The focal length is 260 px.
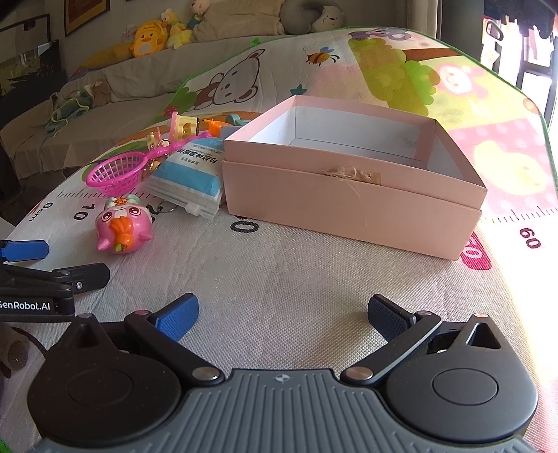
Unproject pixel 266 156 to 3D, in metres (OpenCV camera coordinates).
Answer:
(-0.012, -0.057, 0.185)

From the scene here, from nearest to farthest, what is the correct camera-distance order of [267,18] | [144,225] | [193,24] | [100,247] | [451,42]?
[100,247], [144,225], [451,42], [267,18], [193,24]

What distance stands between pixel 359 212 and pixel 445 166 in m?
0.13

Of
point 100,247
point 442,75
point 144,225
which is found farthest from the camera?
point 442,75

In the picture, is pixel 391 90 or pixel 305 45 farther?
pixel 305 45

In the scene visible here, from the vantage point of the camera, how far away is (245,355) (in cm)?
13.0

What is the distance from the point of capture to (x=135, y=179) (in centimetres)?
25.9

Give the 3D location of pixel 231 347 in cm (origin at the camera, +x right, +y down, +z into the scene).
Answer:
(-2.9, 6.3, 13.4)

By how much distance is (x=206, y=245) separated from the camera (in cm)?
19.7

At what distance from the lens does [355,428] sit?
0.04 metres

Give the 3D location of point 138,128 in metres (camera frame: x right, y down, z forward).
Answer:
(-0.505, -0.372, 0.757)

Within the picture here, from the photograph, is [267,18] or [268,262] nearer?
[268,262]

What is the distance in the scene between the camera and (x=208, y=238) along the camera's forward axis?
0.20m

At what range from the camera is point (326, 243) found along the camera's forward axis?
0.20 metres

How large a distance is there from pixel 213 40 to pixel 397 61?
103.3cm

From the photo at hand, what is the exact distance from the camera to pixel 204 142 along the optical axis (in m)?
0.24

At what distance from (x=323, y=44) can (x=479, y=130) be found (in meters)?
0.42

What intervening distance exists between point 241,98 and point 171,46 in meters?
0.95

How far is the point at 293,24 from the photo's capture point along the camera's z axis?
936mm

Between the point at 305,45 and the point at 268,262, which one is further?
the point at 305,45

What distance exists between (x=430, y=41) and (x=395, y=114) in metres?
0.34

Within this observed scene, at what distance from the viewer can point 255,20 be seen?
94.1 cm

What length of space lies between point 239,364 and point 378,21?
1442mm
